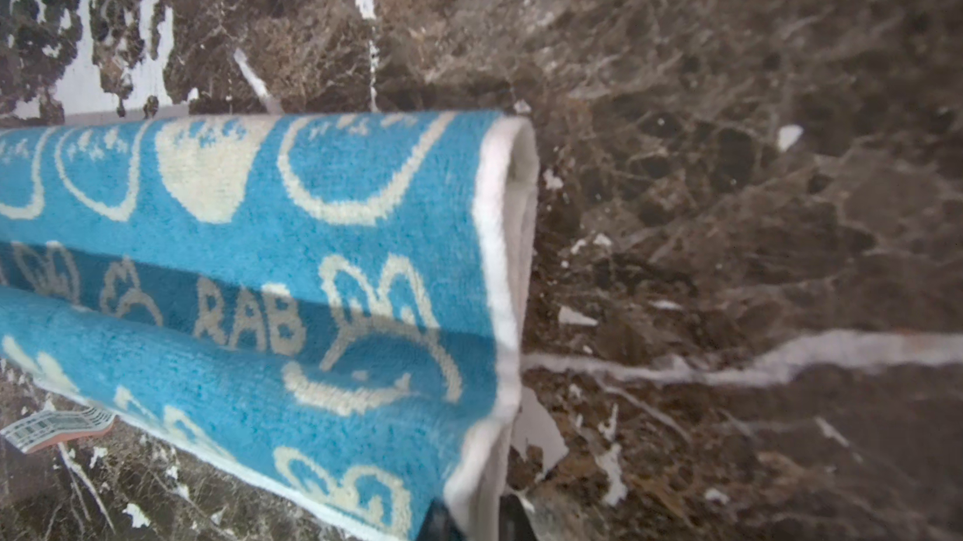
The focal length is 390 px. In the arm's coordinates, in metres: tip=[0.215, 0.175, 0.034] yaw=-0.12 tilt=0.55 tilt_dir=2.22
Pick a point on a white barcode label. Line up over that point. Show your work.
White barcode label: pixel (81, 425)
Where the gripper would land: (468, 517)
Gap right in the image ≈ -0.222 m
Gap up in the image ≈ -0.022 m, after correcting for the viewing angle (in raw pixels, the point is above the landing spot)
Image right, in the arm's axes = (cos(yaw), sin(yaw)) = (cos(-0.12), sin(-0.12)) = (0.993, -0.120)
Image up, in the arm's axes = (-sin(yaw), cos(yaw)) = (0.120, 0.993)
Move = gap right · image right + gap up · image up = -0.222 · (0.993, -0.120) + (-0.022) · (0.120, 0.993) = (-0.223, 0.005) m
Target = tip + move = (0.215, 0.175) + (-0.223, 0.005) = (-0.008, 0.180) m
Length of the move = √((-0.223)² + 0.005²) = 0.223 m
Lined up already (within 0.02 m)? 0.223 ≥ 0.02, so no
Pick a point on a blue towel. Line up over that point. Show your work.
Blue towel: pixel (275, 272)
Where the gripper would land: (468, 517)
Gap right in the image ≈ -0.064 m
Gap up in the image ≈ 0.054 m
Image right, in the arm's axes = (cos(yaw), sin(yaw)) = (cos(-0.12), sin(-0.12)) = (0.993, -0.120)
Image up, in the arm's axes = (-sin(yaw), cos(yaw)) = (0.120, 0.993)
Move = gap right · image right + gap up · image up = -0.064 · (0.993, -0.120) + 0.054 · (0.120, 0.993) = (-0.057, 0.061) m
Target = tip + move = (0.215, 0.175) + (-0.057, 0.061) = (0.158, 0.236) m
Length of the move = √((-0.057)² + 0.061²) = 0.083 m
Lined up already (within 0.02 m)? 0.083 ≥ 0.02, so no
